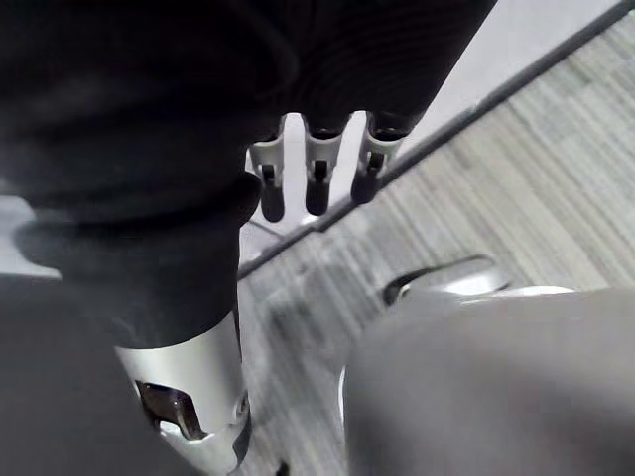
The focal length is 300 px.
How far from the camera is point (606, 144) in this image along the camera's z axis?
1.668 ft

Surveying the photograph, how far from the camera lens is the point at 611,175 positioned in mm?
499

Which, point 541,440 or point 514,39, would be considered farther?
point 514,39

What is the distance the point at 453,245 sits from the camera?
1.861ft

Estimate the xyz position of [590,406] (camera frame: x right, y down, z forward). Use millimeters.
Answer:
(103, 59, 109)

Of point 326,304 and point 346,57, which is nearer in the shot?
point 346,57

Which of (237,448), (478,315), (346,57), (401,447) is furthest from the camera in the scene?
(478,315)

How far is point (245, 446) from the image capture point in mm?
110

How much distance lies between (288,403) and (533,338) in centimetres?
59.5

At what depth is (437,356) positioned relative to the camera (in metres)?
0.150

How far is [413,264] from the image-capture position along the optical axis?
1.929 ft

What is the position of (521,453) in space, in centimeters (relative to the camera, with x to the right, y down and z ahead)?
(7.9, 7.8, 11.1)

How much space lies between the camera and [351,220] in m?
0.646

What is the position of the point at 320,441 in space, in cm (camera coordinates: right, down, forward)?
(2.1, 38.8, 59.5)

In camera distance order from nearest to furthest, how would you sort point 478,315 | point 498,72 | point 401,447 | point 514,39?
point 401,447 → point 478,315 → point 514,39 → point 498,72

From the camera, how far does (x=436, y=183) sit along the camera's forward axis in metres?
0.596

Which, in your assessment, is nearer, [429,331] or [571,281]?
[429,331]

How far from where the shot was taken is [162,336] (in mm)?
70

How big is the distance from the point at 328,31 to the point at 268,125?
2.2 cm

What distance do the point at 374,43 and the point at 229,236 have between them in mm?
53

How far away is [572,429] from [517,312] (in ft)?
0.163

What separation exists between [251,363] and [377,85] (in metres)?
0.686

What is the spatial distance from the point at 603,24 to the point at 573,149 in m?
0.235
